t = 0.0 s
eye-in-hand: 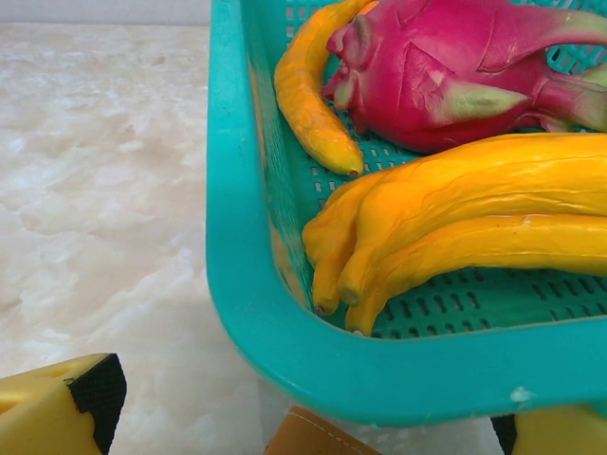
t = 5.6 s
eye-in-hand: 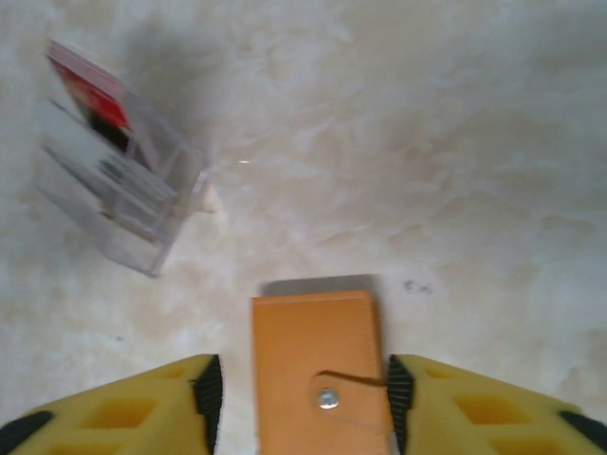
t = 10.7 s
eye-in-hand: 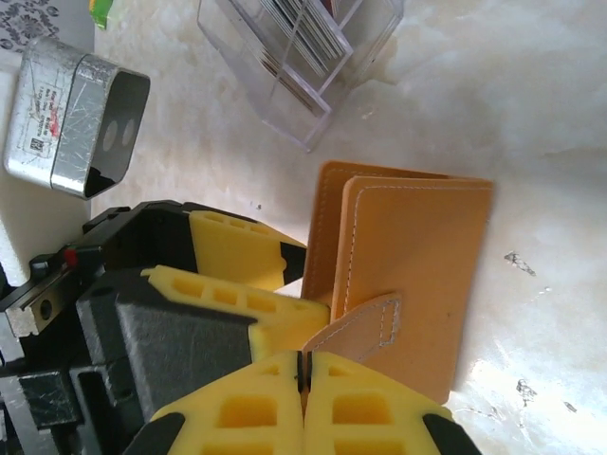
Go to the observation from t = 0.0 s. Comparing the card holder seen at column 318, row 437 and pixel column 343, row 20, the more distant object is pixel column 343, row 20.
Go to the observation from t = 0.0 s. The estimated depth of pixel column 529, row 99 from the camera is 0.19 m.
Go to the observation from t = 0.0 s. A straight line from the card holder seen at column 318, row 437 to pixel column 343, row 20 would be 0.29 m long.
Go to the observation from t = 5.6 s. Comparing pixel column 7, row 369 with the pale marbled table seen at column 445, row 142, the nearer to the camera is the pale marbled table seen at column 445, row 142.
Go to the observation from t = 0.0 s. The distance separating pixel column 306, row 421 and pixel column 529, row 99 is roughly 0.19 m.
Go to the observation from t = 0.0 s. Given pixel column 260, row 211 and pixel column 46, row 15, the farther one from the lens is pixel column 46, row 15.
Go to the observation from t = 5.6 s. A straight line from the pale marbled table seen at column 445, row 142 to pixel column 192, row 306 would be 0.19 m long.
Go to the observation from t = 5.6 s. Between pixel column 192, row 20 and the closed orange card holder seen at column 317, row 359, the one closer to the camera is the closed orange card holder seen at column 317, row 359.
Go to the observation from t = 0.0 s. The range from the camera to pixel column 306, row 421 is 0.14 m.
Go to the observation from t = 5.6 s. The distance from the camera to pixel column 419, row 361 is 0.08 m.
